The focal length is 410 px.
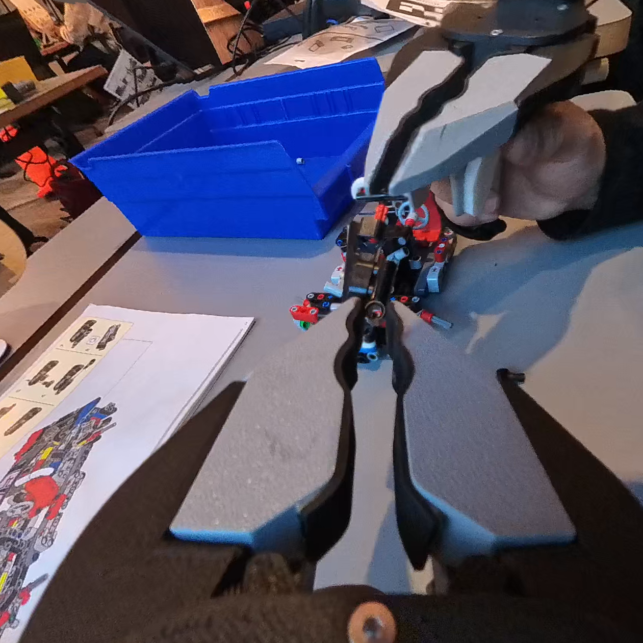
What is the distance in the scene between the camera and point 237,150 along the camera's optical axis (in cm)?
36.7

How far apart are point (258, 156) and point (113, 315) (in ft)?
0.663

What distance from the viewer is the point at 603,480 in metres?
0.065

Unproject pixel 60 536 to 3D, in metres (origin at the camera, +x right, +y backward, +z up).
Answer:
(-0.146, -0.252, -0.124)

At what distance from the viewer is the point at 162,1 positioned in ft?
2.685

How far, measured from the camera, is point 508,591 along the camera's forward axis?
0.055 metres

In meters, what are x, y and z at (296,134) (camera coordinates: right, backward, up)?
(-0.026, -0.565, 0.244)

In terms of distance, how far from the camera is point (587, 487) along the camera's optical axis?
64 millimetres

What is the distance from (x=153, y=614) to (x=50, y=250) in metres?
0.658

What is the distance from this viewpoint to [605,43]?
1.455 ft

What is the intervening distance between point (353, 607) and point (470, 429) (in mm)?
41

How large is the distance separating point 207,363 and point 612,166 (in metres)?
0.312

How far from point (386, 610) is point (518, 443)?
0.041 meters

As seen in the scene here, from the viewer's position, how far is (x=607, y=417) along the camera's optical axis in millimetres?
193

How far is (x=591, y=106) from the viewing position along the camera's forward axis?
449 millimetres

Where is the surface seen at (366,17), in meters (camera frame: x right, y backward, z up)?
(0.088, -0.738, 0.525)

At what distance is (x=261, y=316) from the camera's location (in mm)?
355
